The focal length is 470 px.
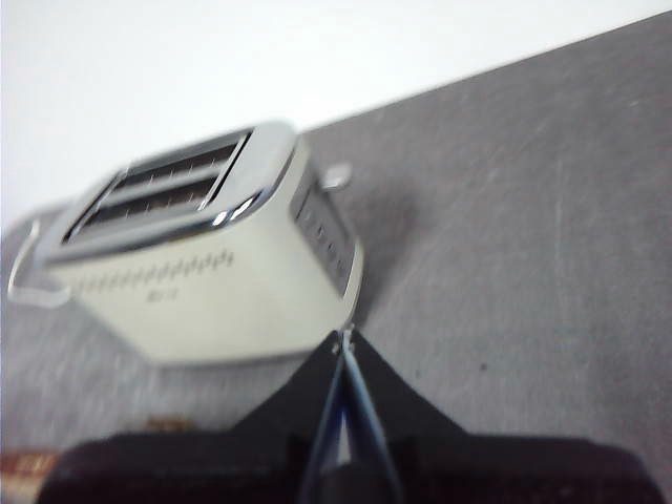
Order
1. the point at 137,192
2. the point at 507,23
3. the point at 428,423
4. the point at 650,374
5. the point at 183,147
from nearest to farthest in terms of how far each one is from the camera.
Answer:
the point at 428,423 < the point at 650,374 < the point at 137,192 < the point at 183,147 < the point at 507,23

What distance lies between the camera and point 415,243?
1.670 ft

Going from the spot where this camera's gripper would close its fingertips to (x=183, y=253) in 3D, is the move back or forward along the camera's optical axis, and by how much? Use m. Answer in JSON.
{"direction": "forward", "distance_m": 0.232}

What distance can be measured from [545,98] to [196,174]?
45.2cm

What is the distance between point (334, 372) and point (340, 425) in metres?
0.025

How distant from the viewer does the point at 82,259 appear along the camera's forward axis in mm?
385

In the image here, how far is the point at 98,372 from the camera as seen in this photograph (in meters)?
0.563

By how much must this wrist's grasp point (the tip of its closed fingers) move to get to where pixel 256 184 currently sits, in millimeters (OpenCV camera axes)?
(-65, -78, 224)

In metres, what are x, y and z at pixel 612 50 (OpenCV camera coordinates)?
(0.351, -0.261, 0.621)

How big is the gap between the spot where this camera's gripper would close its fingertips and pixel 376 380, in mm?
26

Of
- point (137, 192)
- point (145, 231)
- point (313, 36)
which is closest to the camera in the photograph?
point (145, 231)

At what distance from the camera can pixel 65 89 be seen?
865 millimetres

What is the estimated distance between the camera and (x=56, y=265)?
15.66 inches

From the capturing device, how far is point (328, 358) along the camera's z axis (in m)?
0.109

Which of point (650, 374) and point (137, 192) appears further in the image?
point (137, 192)

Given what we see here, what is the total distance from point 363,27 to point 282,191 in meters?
0.469

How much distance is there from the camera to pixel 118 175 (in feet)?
1.560

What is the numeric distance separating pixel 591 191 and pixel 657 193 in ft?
0.177

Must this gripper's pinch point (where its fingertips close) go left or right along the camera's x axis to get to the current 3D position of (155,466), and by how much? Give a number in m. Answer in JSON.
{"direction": "left", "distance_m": 0.022}

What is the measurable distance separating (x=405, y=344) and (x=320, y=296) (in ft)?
0.287

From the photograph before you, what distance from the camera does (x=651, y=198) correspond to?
1.391ft

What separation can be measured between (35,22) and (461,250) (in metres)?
0.799

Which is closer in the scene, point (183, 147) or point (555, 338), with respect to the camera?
point (555, 338)

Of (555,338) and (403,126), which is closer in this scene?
(555,338)

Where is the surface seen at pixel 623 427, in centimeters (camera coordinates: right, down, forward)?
(17.8, 11.4, 30.4)

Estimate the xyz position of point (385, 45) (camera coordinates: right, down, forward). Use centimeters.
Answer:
(6.4, -31.5, 73.0)

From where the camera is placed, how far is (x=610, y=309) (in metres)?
0.365
